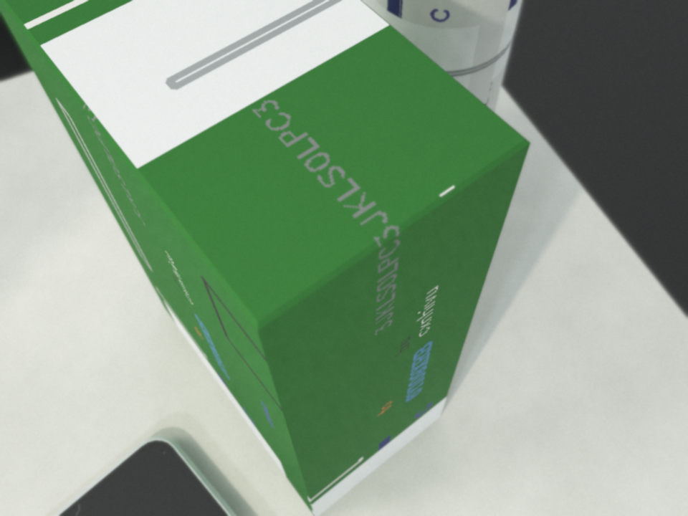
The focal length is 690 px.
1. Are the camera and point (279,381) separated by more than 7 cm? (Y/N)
Y
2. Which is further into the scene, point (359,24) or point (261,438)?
point (261,438)
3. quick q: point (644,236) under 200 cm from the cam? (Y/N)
Y
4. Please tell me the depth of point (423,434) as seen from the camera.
25.6 cm
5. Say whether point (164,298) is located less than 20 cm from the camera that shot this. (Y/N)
N
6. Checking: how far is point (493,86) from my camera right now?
24.9 cm
